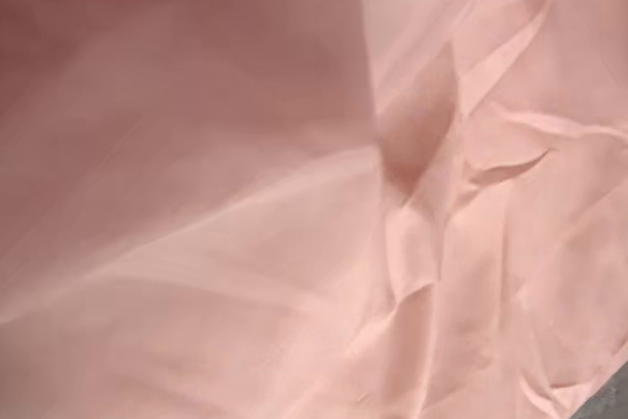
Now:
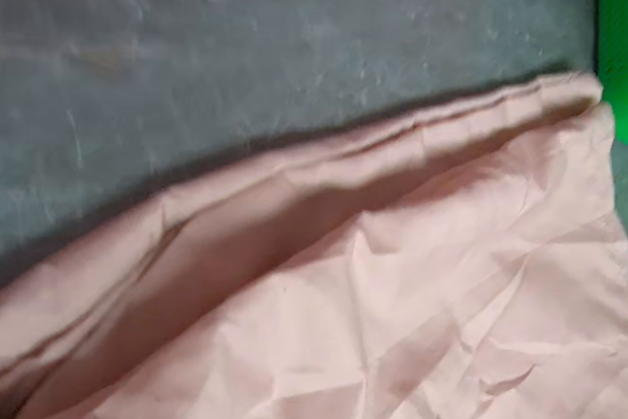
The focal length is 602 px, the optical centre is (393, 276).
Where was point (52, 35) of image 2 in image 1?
out of view
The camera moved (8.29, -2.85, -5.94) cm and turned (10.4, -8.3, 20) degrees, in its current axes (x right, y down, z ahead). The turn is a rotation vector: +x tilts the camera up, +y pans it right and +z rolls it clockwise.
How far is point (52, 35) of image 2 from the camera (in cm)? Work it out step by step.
Same point in image 1: out of view, so can't triangulate
Depth by eye ≈ 25.6 cm
